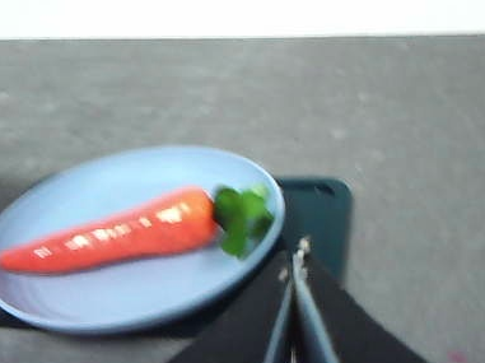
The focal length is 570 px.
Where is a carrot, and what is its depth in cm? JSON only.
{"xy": [119, 231], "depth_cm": 36.9}
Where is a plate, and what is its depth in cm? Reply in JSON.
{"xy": [119, 293], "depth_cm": 35.9}
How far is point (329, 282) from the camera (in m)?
0.112
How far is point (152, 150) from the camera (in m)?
0.464
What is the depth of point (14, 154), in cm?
54.5
